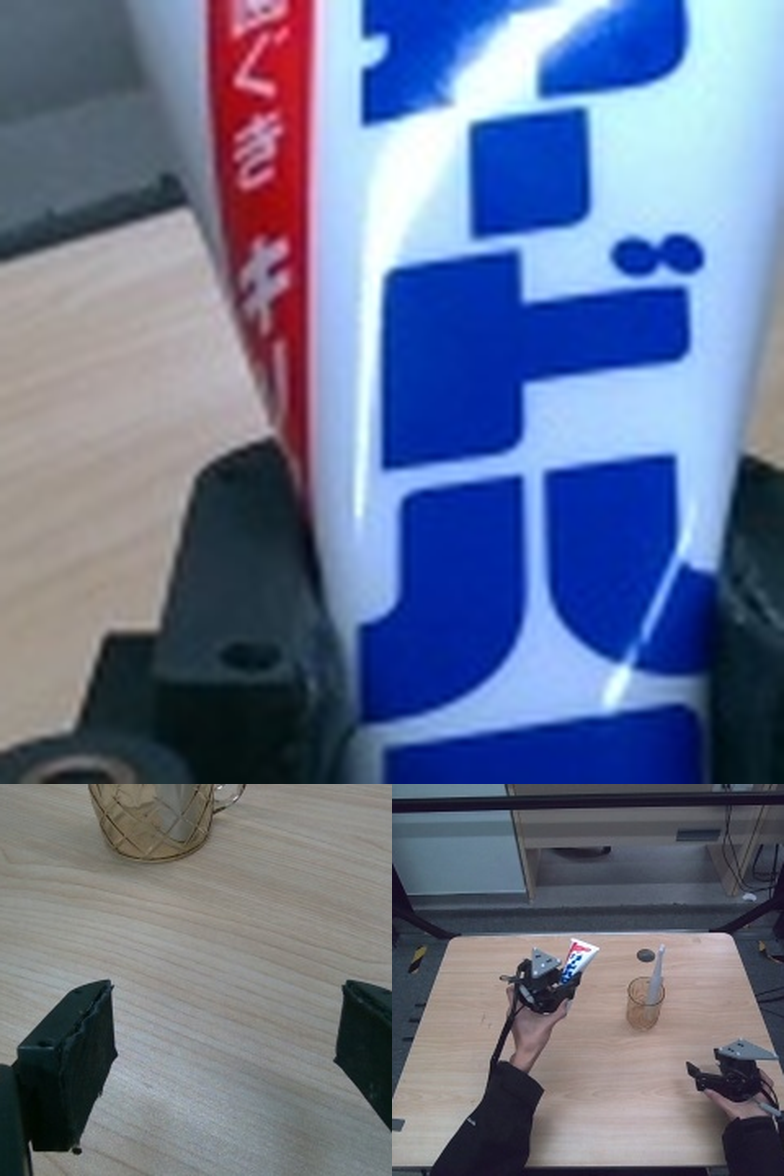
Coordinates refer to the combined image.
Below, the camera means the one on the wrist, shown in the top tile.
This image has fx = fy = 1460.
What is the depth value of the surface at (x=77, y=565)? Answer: The surface at (x=77, y=565) sits about 33.6 centimeters away.
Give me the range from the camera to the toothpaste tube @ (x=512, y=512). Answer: Approximately 8.6 centimeters.
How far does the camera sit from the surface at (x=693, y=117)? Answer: It's roughly 8.7 centimeters from the lens.
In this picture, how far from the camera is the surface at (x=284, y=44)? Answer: It's roughly 8.7 centimeters from the lens.
